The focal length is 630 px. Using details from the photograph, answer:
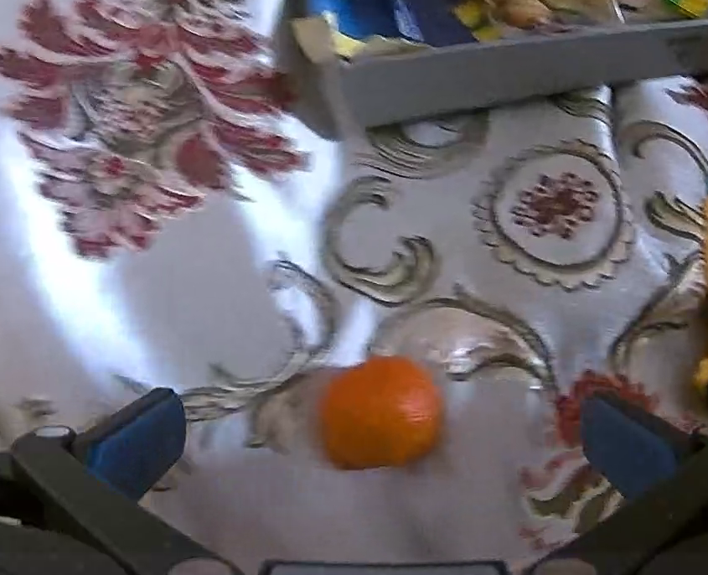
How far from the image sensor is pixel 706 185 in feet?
0.775

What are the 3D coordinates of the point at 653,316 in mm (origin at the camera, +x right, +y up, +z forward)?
(111, -12, 211)

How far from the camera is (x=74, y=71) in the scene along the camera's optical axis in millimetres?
257

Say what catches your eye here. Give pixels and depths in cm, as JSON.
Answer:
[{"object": "grey tray", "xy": [612, 64], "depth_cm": 26.4}]

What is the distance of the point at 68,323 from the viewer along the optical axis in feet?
0.610

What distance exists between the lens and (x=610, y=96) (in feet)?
0.917

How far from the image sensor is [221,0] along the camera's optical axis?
29.1 centimetres

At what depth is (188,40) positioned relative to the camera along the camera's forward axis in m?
0.277

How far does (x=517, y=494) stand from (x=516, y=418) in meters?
0.028

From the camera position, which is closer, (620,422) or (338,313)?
(620,422)

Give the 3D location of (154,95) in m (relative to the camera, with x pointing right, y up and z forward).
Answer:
(-0.091, 0.085, 0.261)

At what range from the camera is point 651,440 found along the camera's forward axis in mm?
100

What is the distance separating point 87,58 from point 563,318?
24.1 centimetres

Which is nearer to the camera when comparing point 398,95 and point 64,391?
point 64,391

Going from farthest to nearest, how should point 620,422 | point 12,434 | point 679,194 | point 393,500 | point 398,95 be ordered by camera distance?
point 398,95, point 679,194, point 393,500, point 12,434, point 620,422

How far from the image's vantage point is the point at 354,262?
24.6 centimetres

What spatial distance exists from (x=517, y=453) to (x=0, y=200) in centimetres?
20.5

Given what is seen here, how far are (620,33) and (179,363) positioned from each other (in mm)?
234
